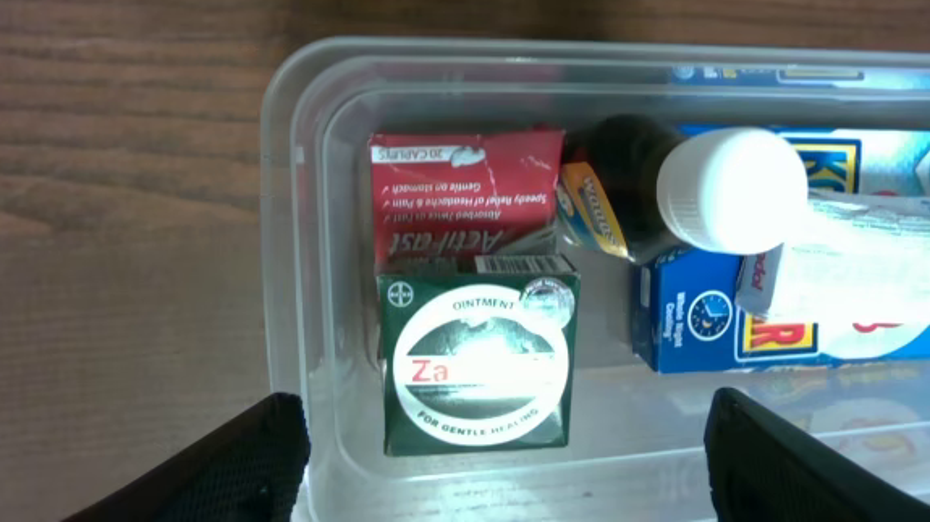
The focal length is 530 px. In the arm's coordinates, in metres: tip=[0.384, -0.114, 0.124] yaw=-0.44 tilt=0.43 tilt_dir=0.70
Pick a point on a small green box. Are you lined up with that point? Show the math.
Small green box: pixel (481, 311)
Going straight down, the gripper lands at: (449, 325)
Error right in the picture ~ 0.010 m
Error up in the picture ~ 0.005 m
Picture right, in the arm's axes = (cos(yaw), sin(yaw)) = (cos(-0.44), sin(-0.44)) = (0.905, -0.426)
Picture up, in the arm's axes = (-sin(yaw), cos(yaw)) = (0.426, 0.905)
Move = error right * picture right + error up * picture up = 0.010 * (0.905, -0.426) + 0.005 * (0.426, 0.905) = (0.011, 0.000) m
Goal = tip + move = (0.384, -0.114) + (0.011, 0.000) = (0.395, -0.114) m
Length of the move = sqrt(0.011**2 + 0.000**2) = 0.011 m
Lined up (within 0.02 m)? 0.011 < 0.02, so yes
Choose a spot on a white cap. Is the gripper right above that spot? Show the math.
White cap: pixel (733, 189)
Going straight down, the gripper lands at: (449, 325)
Error right in the picture ~ 0.060 m
Error up in the picture ~ 0.042 m
Picture right, in the arm's axes = (cos(yaw), sin(yaw)) = (cos(-0.44), sin(-0.44)) = (0.905, -0.426)
Picture up, in the arm's axes = (-sin(yaw), cos(yaw)) = (0.426, 0.905)
Move = error right * picture right + error up * picture up = 0.060 * (0.905, -0.426) + 0.042 * (0.426, 0.905) = (0.072, 0.012) m
Goal = tip + move = (0.384, -0.114) + (0.072, 0.012) = (0.456, -0.102) m
Length of the move = sqrt(0.072**2 + 0.012**2) = 0.073 m
Lined up (within 0.02 m)? 0.073 >= 0.02, so no
